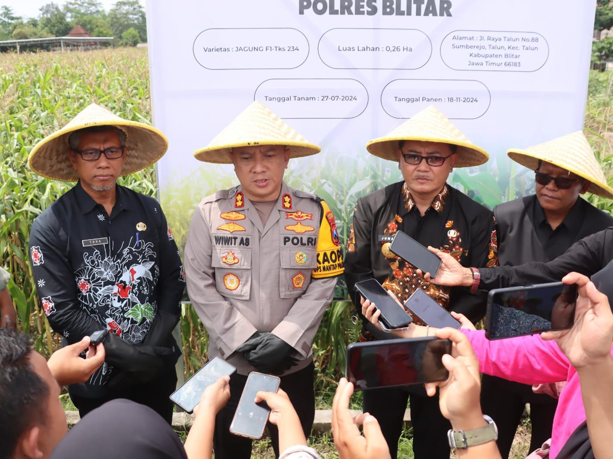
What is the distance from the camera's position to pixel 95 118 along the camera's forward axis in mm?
2317

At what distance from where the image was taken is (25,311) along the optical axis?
10.6 feet

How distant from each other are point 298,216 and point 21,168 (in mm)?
2655

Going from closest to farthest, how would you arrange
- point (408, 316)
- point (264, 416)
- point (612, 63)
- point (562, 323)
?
point (562, 323) → point (264, 416) → point (408, 316) → point (612, 63)

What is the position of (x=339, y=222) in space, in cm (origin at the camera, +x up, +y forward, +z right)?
(4, 324, 21)

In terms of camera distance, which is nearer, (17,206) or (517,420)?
(517,420)

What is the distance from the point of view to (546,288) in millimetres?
1440

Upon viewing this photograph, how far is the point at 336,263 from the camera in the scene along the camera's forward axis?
2594 millimetres

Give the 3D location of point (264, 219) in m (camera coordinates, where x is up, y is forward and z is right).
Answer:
(0.05, 2.54, -0.21)

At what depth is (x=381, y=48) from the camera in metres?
3.02

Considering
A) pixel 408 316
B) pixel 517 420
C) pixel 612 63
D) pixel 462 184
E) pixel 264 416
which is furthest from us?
pixel 612 63

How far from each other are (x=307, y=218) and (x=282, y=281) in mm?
342

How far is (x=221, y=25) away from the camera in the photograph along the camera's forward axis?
2885 millimetres

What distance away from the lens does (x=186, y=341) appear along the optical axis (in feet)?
11.8

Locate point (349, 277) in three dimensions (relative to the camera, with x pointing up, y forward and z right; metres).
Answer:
(-0.25, 2.61, 0.22)

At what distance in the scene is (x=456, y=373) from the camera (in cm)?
137

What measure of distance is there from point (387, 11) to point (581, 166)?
4.61 feet

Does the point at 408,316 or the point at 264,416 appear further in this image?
the point at 408,316

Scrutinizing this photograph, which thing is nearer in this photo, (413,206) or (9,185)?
(413,206)

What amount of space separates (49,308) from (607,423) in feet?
7.00

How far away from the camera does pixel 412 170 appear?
8.25 ft

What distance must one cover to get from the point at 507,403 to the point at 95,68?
9.91 metres

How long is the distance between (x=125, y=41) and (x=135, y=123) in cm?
3645
